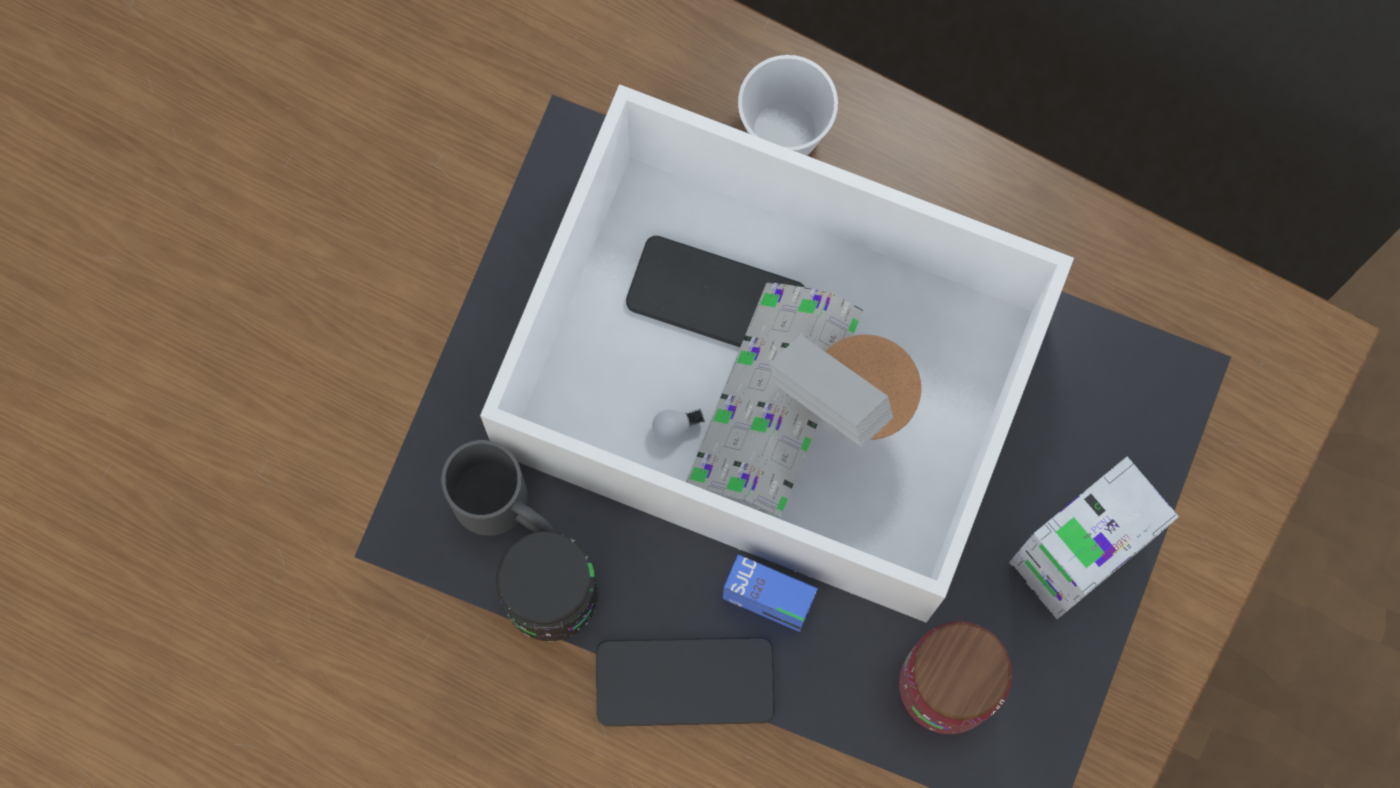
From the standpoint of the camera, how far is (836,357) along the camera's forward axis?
2.29 metres

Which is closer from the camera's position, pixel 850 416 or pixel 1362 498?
pixel 850 416

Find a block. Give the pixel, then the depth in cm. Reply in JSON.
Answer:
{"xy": [831, 390], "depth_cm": 221.7}

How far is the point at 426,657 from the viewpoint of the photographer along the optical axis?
91.87 inches

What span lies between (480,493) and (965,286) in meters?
0.46

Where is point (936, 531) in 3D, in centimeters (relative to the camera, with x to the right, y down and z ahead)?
(20.4, 11.9, 235.4)

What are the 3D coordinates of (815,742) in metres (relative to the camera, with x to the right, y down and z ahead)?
(0.098, 0.296, 2.321)

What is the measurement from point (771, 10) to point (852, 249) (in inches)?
28.80

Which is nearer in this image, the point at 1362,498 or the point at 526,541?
the point at 526,541

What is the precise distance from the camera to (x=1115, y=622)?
2.34 meters

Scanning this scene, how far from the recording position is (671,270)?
2.39 m

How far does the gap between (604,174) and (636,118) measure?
54 millimetres

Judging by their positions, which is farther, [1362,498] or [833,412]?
[1362,498]

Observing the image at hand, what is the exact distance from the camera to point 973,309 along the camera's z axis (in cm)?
239.3

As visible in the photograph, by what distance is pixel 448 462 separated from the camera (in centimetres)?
227.0

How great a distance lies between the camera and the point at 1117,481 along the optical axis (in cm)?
219.4

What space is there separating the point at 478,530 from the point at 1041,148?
99.0 centimetres

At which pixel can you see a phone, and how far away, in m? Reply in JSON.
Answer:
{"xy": [698, 289], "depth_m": 2.387}

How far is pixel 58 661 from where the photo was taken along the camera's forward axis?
7.648 feet
